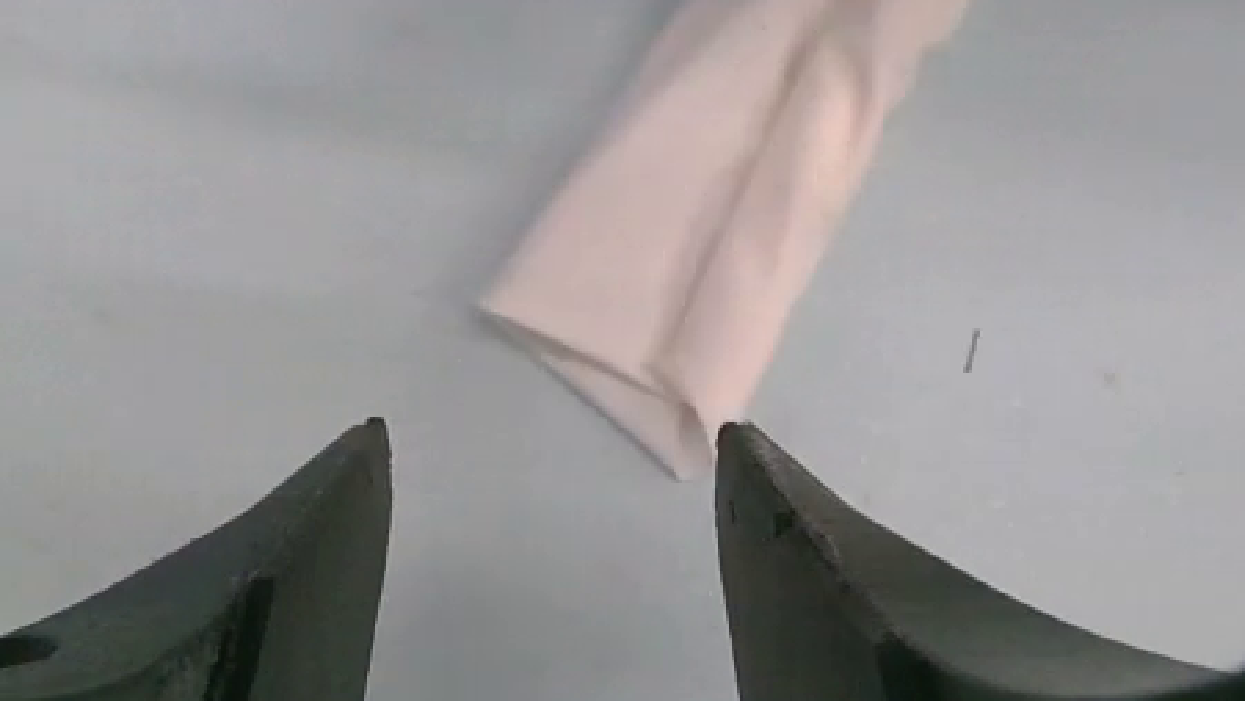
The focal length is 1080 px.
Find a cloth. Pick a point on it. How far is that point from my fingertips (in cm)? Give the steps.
Where the fingertips would meet: at (548, 454), depth ≈ 14.9 cm
Cloth: at (652, 282), depth ≈ 24.9 cm
Ahead = object depth − fingertip depth = 24.9 − 14.9 = 10.0 cm
Right of the fingertips ≈ 2.3 cm
Down from the fingertips ≈ -2.8 cm
Distance = √(ahead² + right² + down²) = √(10.0² + 2.3² + (-2.8)²) = 10.6 cm
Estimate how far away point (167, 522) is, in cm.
26.6
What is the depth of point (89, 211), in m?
0.276
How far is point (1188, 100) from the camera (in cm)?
23.5
